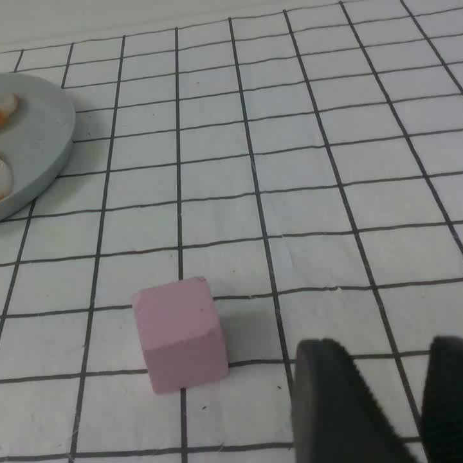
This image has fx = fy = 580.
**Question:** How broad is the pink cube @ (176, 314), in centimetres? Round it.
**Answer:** roughly 3 cm

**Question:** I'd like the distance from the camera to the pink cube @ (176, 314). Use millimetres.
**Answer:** Estimated at 248 mm.

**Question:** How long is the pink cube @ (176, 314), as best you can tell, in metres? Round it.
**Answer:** Around 0.05 m, longest side.

